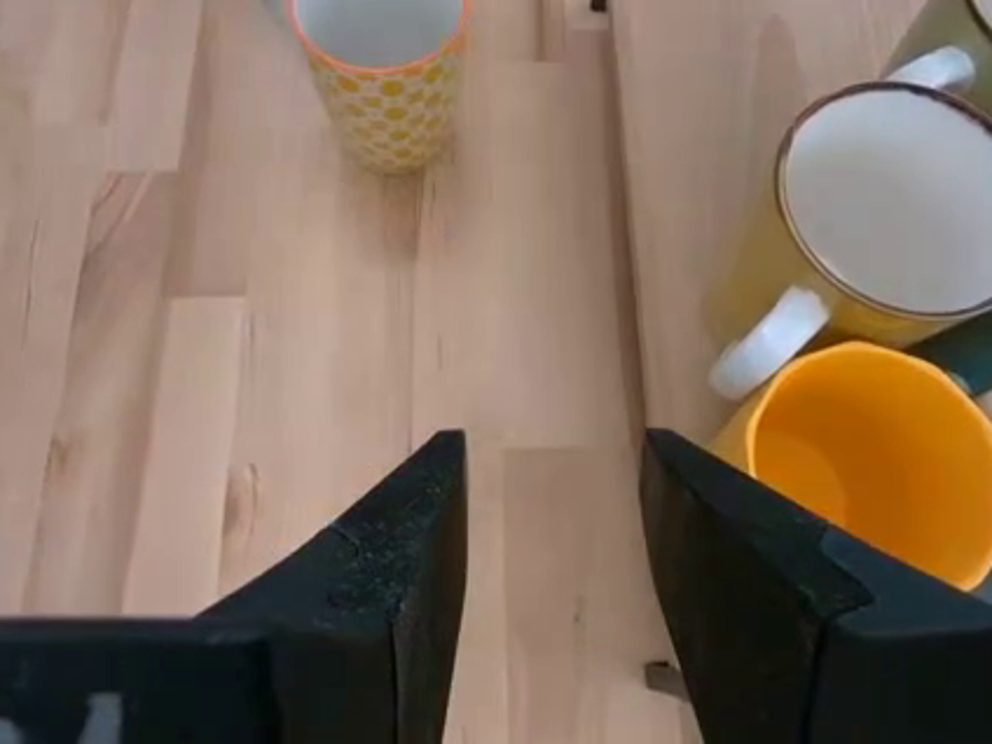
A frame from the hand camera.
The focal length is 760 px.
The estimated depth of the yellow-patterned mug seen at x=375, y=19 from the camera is 40 cm.
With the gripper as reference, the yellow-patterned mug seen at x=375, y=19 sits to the left.
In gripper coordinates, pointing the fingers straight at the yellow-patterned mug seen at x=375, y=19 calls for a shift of 7 cm left and 7 cm up.
